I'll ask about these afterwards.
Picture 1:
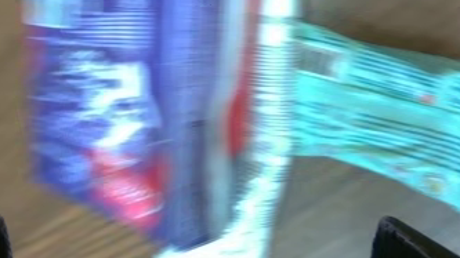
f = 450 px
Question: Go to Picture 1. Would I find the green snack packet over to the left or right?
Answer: Right.

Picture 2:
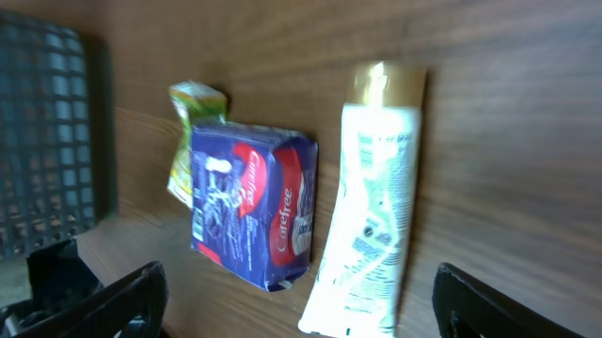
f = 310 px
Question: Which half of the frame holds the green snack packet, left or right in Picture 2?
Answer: Left.

